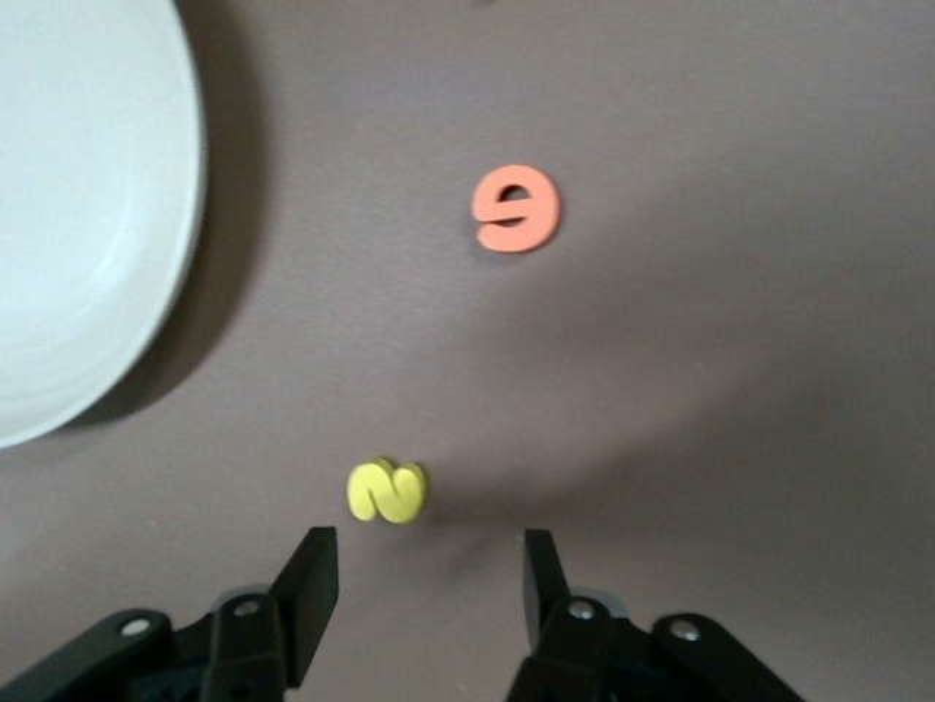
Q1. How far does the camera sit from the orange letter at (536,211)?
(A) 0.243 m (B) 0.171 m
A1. (B) 0.171 m

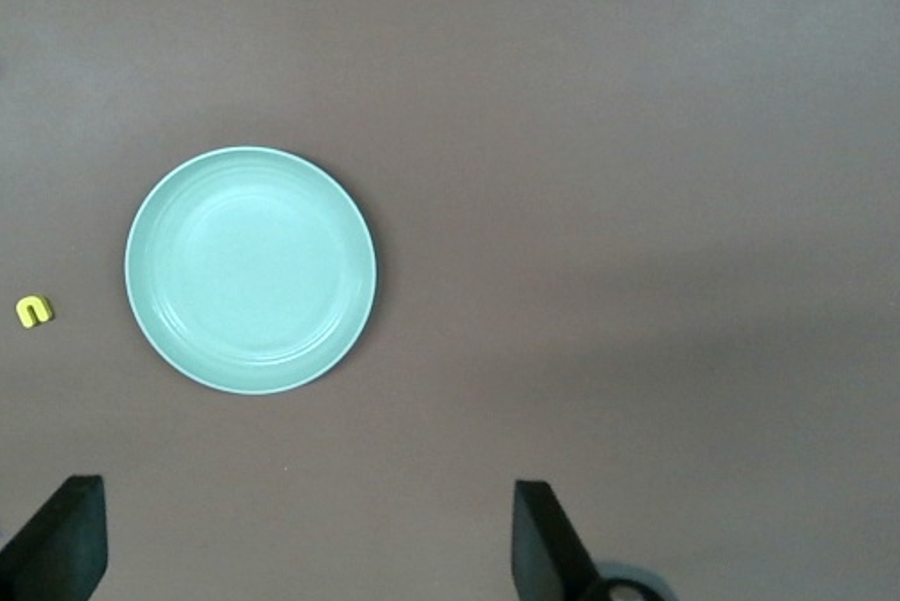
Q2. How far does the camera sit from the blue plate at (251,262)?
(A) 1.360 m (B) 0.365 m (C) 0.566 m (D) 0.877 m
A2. (C) 0.566 m

